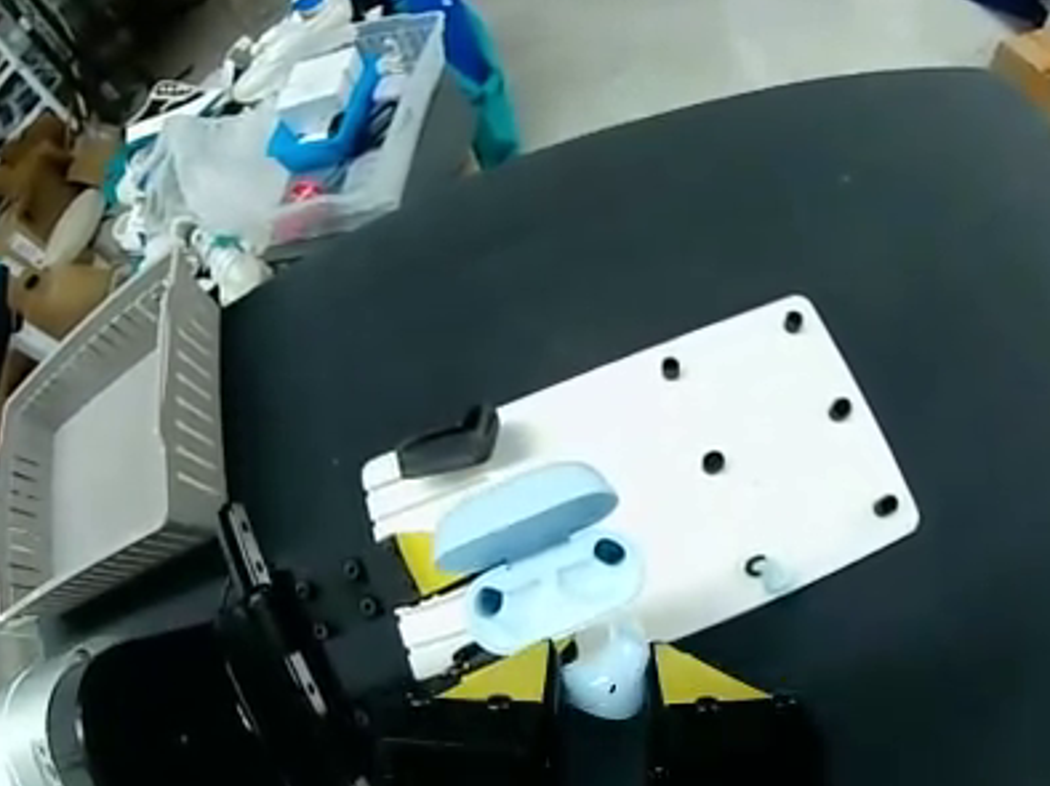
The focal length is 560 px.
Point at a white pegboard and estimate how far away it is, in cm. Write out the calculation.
Pixel: (811, 496)
Opposite edges: (589, 375), (691, 632)
Span in the image = √((691 - 589)² + (632 - 375)²) = 277 px
Actual span ≈ 15.8 cm
Distance from the camera = focal length × actual span / span in the image = 560 × 15.8 / 277 = 31.9 cm
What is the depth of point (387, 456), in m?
0.334
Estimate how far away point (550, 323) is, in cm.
35.5
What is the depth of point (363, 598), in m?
0.151
